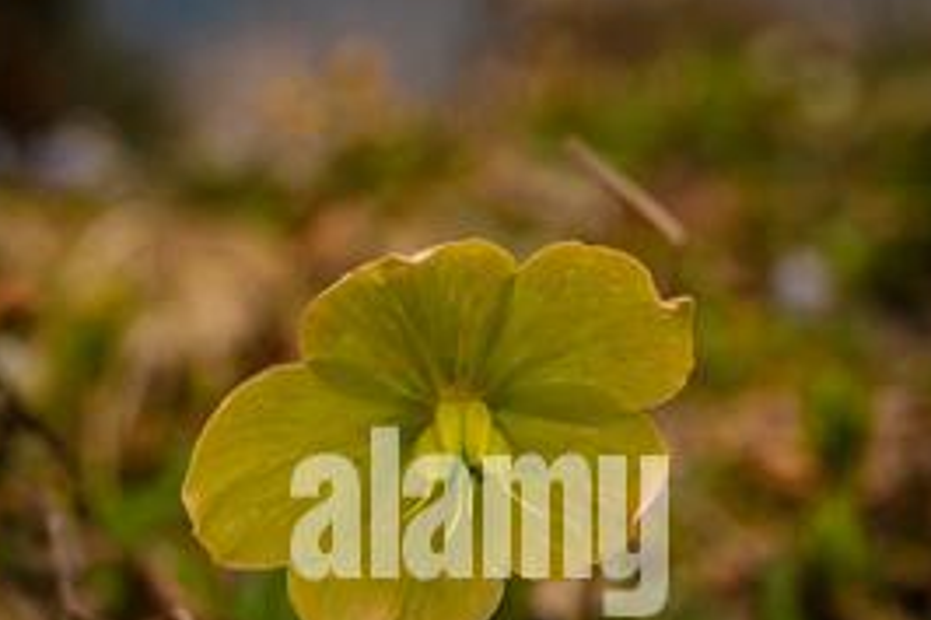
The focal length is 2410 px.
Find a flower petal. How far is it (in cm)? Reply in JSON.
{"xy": [271, 457], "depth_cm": 24.1}
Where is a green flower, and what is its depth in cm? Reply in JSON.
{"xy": [449, 401], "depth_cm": 24.3}
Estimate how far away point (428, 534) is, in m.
0.242
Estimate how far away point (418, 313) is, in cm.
23.7
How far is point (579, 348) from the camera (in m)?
0.239
